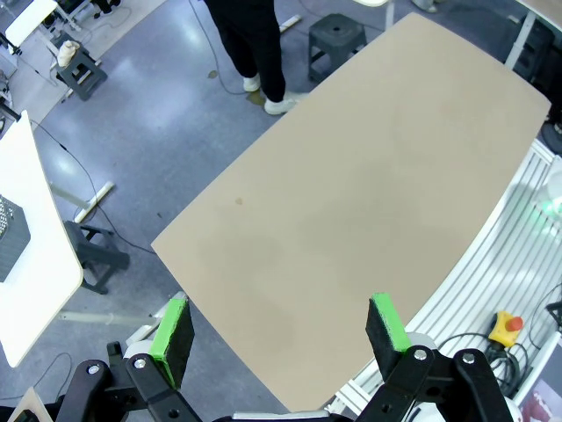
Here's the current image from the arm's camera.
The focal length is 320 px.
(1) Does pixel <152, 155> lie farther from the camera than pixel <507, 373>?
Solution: yes
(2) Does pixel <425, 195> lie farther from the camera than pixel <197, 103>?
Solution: no
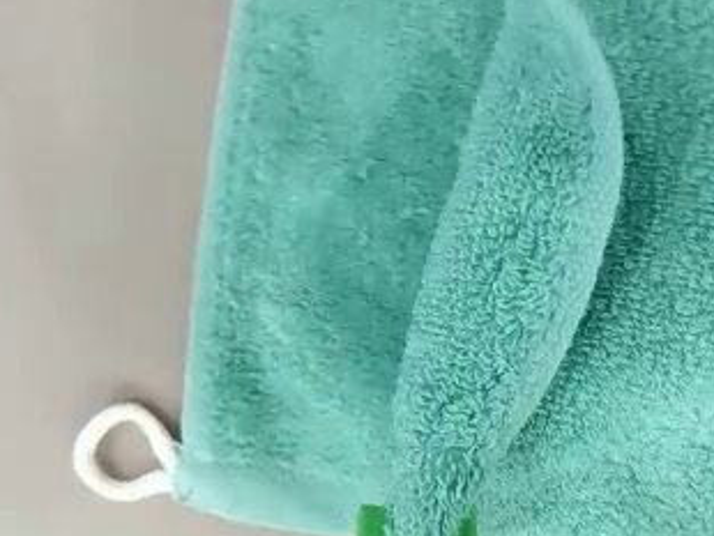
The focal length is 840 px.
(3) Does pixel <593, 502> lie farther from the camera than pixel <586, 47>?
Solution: yes
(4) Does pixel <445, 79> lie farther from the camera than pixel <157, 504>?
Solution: no
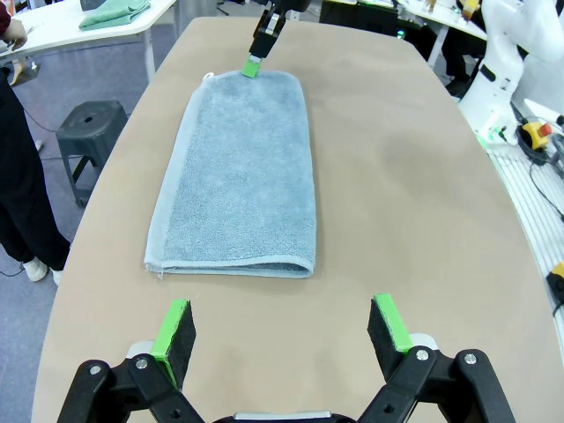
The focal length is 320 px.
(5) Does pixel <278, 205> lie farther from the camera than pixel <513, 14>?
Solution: no
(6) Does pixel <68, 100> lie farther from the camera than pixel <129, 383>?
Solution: yes
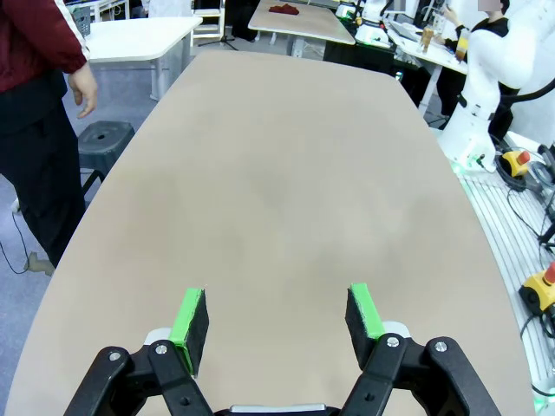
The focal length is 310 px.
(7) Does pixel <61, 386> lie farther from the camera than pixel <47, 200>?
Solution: no
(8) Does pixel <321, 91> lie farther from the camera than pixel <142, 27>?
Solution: no
